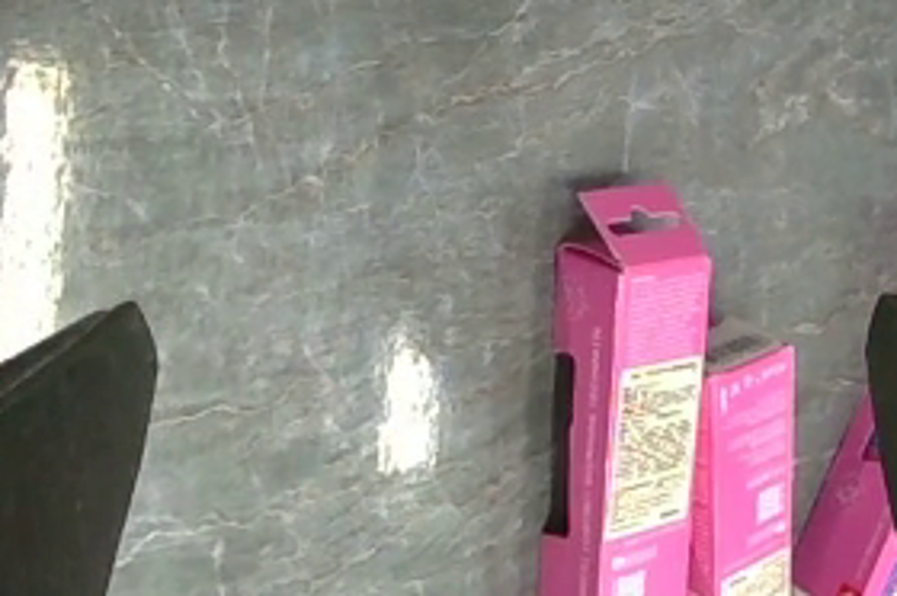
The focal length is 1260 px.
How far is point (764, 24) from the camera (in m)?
0.423
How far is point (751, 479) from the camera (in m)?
0.414
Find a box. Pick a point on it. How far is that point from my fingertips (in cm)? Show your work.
Where the fingertips would meet: at (507, 335), depth ≈ 14.9 cm
Box: at (635, 270), depth ≈ 36.3 cm
Ahead = object depth - fingertip depth = 36.3 - 14.9 = 21.4 cm
Right of the fingertips ≈ 3.5 cm
Down from the fingertips ≈ 0.8 cm
Distance = sqrt(ahead^2 + right^2 + down^2) = sqrt(21.4^2 + 3.5^2 + 0.8^2) = 21.7 cm
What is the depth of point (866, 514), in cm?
47.6
